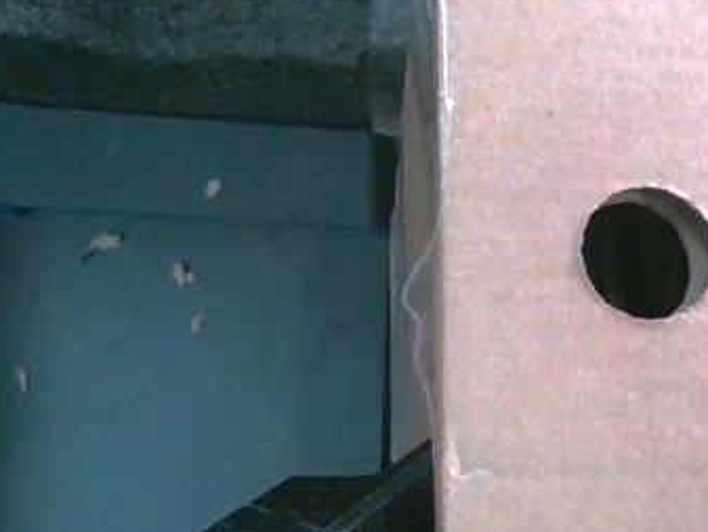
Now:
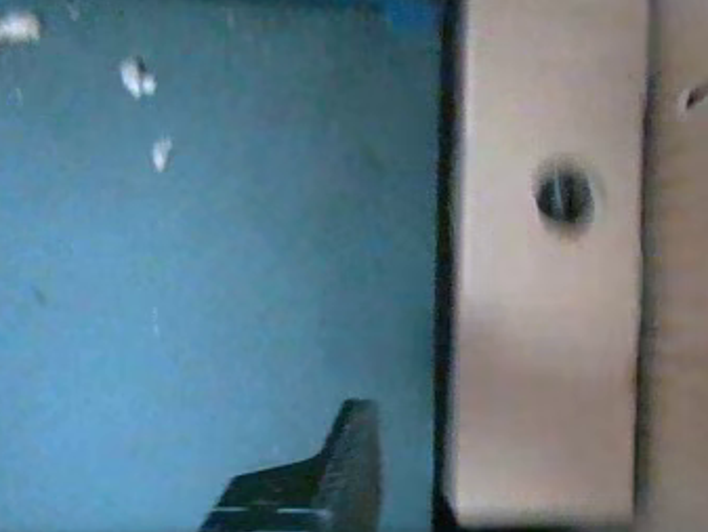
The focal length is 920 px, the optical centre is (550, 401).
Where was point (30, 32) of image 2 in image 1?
[113, 244]
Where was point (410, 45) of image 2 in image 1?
[368, 251]
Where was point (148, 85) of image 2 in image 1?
[189, 278]
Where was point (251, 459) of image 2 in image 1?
out of view
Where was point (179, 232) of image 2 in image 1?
[205, 376]
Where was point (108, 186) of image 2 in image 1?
[158, 344]
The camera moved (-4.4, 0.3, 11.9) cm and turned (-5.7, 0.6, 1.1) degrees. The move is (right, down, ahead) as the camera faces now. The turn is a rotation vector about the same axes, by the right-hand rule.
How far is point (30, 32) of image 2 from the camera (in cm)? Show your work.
Match in image 1: (113, 244)
Lens distortion: small
With the camera's turn undone = (113, 244) rotated by (5.7, -0.6, -1.1) degrees = (87, 156)
Shift in y = 156 - 32 = 124 px
Pixels from centre = 156 - 401 = -245 px
Depth = (focal length · move down - pixels from centre · move ahead) / shift = (920 · 0.3 - (-245) · 11.9) / 124 = (276 - (-2915.5)) / 124 = 3191.5 / 124 = 25.7 cm
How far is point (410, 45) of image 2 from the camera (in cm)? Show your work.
Match in image 1: (368, 251)
Lens distortion: small
With the camera's turn undone = (368, 251) rotated by (5.7, -0.6, -1.1) degrees = (350, 158)
Shift in y = 158 - 45 = 113 px
Pixels from centre = 158 - 401 = -243 px
Depth = (focal length · move down - pixels from centre · move ahead) / shift = (920 · 0.3 - (-243) · 11.9) / 113 = (276 - (-2891.7)) / 113 = 3167.7 / 113 = 28.0 cm
